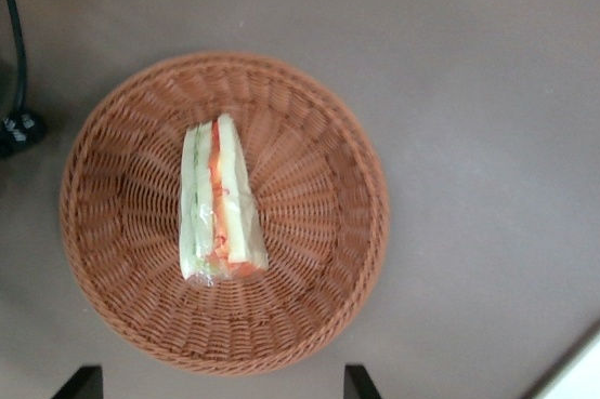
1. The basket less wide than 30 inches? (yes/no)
yes
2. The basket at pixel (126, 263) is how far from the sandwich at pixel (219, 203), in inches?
about 4.7 inches
